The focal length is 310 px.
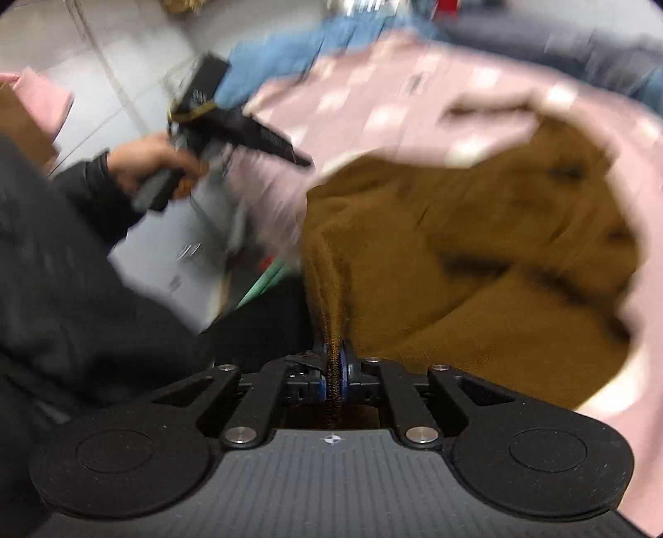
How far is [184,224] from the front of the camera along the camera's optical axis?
1173mm

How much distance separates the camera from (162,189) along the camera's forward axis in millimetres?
270

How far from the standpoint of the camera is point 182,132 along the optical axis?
0.883 feet

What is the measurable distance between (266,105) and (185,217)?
0.68 metres

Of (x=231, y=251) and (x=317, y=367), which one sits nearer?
(x=317, y=367)

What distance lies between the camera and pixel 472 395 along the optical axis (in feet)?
0.25

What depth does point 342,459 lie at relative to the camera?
0.05m

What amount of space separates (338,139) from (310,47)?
0.66 meters

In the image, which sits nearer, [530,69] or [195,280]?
[530,69]

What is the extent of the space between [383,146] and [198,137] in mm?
263

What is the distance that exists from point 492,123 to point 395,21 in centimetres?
77.2

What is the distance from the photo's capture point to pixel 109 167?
26.1 centimetres

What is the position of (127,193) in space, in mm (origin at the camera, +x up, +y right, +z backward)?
(84, -228, -277)

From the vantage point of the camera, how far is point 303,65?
794mm

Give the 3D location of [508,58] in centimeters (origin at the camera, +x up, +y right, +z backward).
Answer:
(80.6, 66.2, -83.0)

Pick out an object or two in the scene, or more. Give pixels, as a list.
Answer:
- dark sleeve (79,248)

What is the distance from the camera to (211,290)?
4.022ft

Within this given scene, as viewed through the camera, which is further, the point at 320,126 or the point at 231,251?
the point at 231,251
